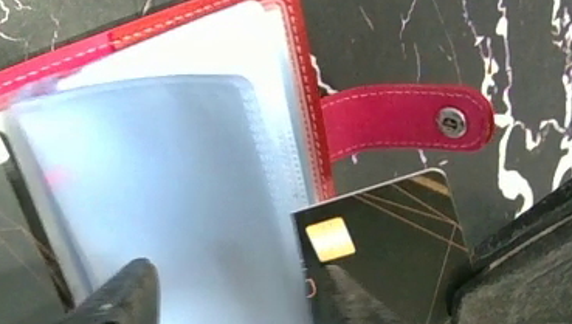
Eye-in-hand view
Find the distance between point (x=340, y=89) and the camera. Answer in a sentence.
That's 0.214 meters.
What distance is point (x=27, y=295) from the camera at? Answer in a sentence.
I'd say 0.147 meters.
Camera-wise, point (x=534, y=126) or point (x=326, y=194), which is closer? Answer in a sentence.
That's point (x=326, y=194).
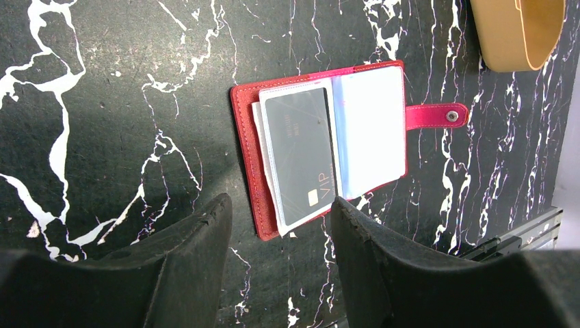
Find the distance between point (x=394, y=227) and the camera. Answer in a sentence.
That's 0.289 meters.
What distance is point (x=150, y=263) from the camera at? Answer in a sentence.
I'd say 0.064 meters.
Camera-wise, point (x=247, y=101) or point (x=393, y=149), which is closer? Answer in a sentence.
That's point (x=247, y=101).
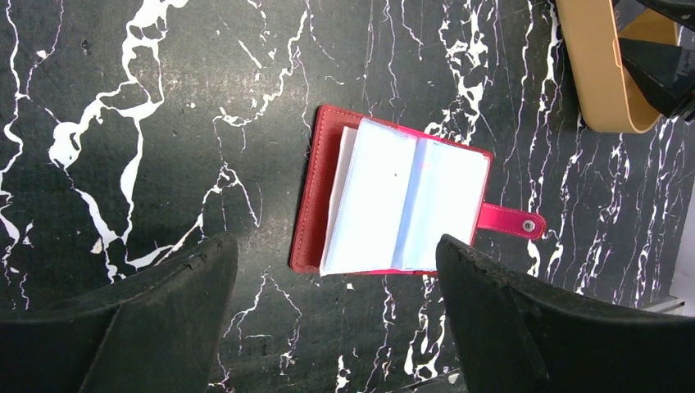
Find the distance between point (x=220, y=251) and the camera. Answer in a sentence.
That's 0.128 meters.
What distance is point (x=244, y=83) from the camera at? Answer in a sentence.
I'd say 0.190 meters.
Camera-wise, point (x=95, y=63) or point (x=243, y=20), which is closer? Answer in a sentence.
That's point (x=95, y=63).
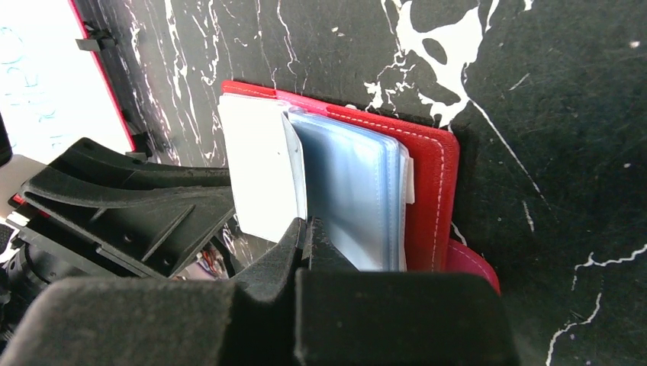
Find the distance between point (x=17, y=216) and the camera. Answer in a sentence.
That's 0.183 meters.
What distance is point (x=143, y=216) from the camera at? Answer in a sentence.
I'd say 0.208 meters.
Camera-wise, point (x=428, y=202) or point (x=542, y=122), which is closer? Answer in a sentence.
That's point (x=542, y=122).
